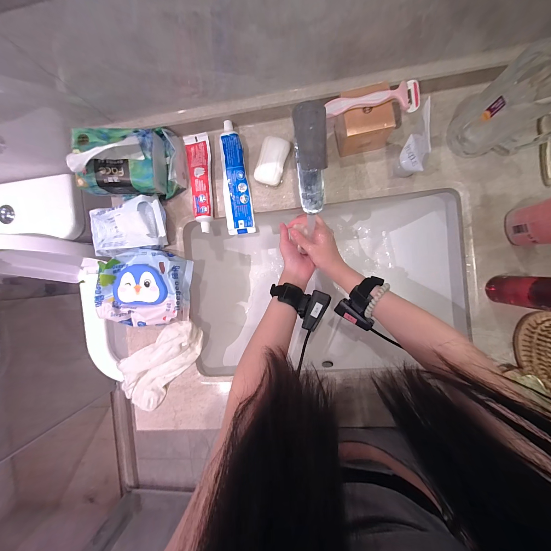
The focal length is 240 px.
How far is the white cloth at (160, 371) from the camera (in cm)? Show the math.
Endpoints: (190, 321), (127, 398)
Physical size ≈ 19.2 cm
Size in pixels = √((190 − 127)² + (398 − 321)²) = 99 px
Distance = focal length × physical size ÷ size in pixels = 240 × 19.2 ÷ 99 = 46.5 cm
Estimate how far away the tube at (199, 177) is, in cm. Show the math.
Endpoints: (195, 134), (208, 232)
Physical size ≈ 18.4 cm
Size in pixels = √((208 − 195)² + (232 − 134)²) = 99 px
Distance = focal length × physical size ÷ size in pixels = 240 × 18.4 ÷ 99 = 44.6 cm
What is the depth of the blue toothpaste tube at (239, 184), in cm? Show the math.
Endpoints: (225, 120), (242, 234)
Physical size ≈ 21.0 cm
Size in pixels = √((242 − 225)² + (234 − 120)²) = 115 px
Distance = focal length × physical size ÷ size in pixels = 240 × 21.0 ÷ 115 = 43.8 cm
